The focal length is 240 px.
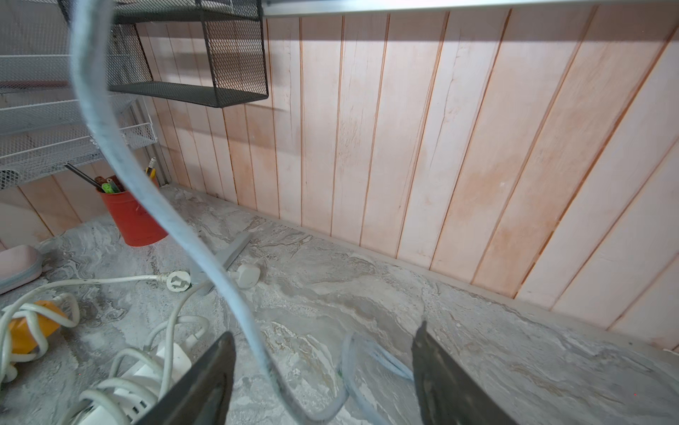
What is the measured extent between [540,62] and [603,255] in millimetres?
252

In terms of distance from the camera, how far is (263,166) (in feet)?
1.782

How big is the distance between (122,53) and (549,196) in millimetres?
825

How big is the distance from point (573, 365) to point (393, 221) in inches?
11.50

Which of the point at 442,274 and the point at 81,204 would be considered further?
the point at 81,204

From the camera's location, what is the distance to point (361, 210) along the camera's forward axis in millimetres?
478

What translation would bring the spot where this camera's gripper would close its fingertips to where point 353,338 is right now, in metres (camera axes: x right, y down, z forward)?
(0.037, 0.117, 0.235)

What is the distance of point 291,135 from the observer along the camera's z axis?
0.475 m

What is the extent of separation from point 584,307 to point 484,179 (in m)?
0.228

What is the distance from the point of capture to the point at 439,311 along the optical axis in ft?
1.200

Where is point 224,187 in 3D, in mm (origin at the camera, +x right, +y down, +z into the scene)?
(-273, -54, 636)

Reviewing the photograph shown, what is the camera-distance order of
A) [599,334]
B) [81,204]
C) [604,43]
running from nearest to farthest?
[604,43] → [599,334] → [81,204]

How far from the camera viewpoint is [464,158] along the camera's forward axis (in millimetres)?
358

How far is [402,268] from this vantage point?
435 millimetres

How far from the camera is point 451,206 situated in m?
0.394

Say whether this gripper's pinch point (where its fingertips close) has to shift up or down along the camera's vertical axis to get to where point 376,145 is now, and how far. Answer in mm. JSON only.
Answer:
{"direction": "up", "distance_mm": 155}

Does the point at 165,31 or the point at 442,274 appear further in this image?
the point at 165,31

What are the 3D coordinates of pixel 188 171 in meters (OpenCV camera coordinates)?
(-0.393, -0.100, 0.679)

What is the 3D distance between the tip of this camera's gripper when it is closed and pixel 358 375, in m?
0.247

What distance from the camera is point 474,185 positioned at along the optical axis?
36.5 centimetres

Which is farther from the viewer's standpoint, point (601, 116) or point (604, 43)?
point (601, 116)

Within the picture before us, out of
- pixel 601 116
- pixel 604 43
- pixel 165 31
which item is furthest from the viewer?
pixel 165 31

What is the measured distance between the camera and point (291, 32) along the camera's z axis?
0.391 m

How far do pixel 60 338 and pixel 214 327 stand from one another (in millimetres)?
209

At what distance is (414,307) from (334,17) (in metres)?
0.430

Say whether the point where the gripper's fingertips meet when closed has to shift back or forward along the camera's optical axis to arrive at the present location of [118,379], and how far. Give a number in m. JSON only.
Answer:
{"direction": "forward", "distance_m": 0.129}

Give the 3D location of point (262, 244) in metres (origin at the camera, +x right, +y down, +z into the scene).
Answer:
(-0.129, 0.067, 0.486)
